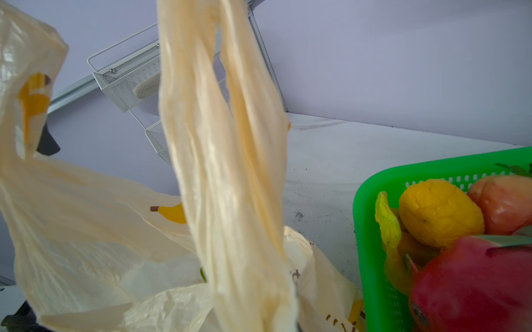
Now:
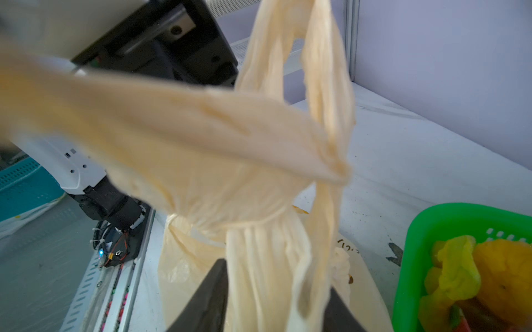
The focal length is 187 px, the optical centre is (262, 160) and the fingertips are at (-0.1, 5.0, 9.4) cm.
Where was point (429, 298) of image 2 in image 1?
[387, 257]
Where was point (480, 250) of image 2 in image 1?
[400, 201]
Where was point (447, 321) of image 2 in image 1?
[404, 269]
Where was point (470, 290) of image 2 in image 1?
[396, 232]
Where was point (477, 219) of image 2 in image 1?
[394, 179]
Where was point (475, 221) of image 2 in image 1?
[394, 181]
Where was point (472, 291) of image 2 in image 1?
[398, 232]
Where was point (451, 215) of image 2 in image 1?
[377, 183]
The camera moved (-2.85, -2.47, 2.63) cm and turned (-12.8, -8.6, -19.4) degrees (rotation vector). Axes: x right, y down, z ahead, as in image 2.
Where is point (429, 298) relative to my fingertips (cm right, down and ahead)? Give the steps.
In image 1: (387, 257)
Lens distortion: small
Without the rotation = (387, 257) rotated by (12.8, 8.6, 19.4) degrees = (380, 255)
Parallax in x = 380 - 429 = -49 px
Pixels from centre = 380 - 262 = 118 px
Depth = (focal length * move right - pixels from centre * move ahead) / parallax = (187 * (-2.85) - 118 * 2.63) / (-49) = (-532.95 - 310.34) / (-49) = -843.29 / (-49) = 17.2 cm
Right of the camera ≈ 15.4 cm
Down from the camera ≈ 12.0 cm
Offset = (right, down, depth) - fingertips = (15.4, 12.0, 17.2) - (-0.1, 5.0, 9.4) = (15.5, 7.0, 7.8) cm
Would closing now pinch that exact spot? no
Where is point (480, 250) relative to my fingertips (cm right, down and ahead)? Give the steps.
In image 1: (400, 201)
Lens distortion: small
Without the rotation = (400, 201) rotated by (12.8, 8.6, 19.4) degrees = (422, 213)
Parallax in x = 422 - 480 = -58 px
Pixels from centre = 422 - 262 = 160 px
Depth = (focal length * move right - pixels from centre * move ahead) / parallax = (187 * (-2.85) - 160 * 2.63) / (-58) = (-532.95 - 420.8) / (-58) = -953.75 / (-58) = 16.4 cm
Right of the camera ≈ 19.1 cm
Down from the camera ≈ 7.5 cm
Offset = (right, down, depth) - fingertips = (19.1, 7.5, 16.4) - (-0.1, 5.0, 9.4) = (19.2, 2.5, 7.0) cm
Would closing now pinch that exact spot? no
